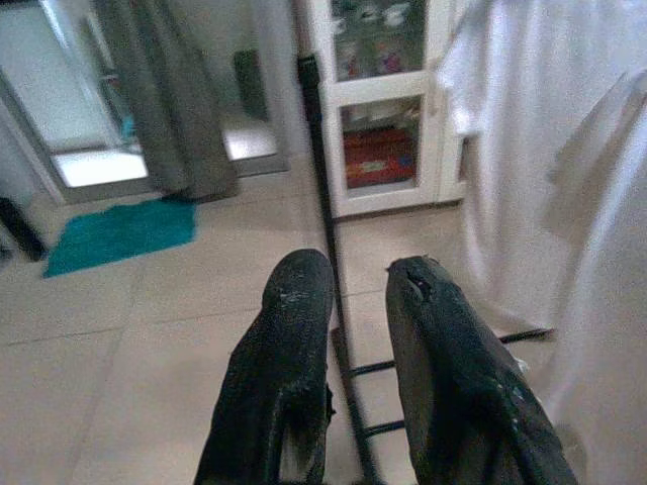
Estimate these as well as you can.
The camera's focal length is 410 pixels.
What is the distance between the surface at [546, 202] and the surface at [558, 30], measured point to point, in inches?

about 9.9 in

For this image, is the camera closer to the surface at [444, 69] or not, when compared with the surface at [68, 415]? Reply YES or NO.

YES

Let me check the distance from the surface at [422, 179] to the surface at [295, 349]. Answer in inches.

about 50.2 in

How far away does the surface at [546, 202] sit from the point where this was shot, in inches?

about 25.6 in

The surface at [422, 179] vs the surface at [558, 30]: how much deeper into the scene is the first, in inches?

about 30.1 in

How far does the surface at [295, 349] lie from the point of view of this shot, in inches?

about 2.6 in

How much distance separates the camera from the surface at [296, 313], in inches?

about 2.8 in

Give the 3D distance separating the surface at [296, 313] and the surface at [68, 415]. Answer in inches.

about 43.6 in

